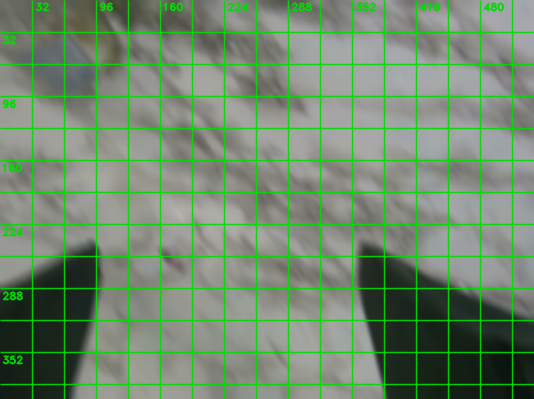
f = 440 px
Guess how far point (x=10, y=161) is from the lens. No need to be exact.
Maybe 15 inches.

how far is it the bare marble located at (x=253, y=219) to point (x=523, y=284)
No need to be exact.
It comes to 9 inches.

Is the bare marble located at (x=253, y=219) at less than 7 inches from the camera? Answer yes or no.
No.

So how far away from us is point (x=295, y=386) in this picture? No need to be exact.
13 inches, roughly.

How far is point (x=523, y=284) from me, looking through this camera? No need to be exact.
Roughly 14 inches from the viewpoint.

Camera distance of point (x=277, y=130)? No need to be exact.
About 15 inches.

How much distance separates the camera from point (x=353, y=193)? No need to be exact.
It's 14 inches away.

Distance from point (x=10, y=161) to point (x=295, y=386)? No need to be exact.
Roughly 12 inches.

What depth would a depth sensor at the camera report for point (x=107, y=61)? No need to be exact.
Estimated at 15 inches.

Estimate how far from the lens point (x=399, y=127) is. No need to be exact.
It's 15 inches away.

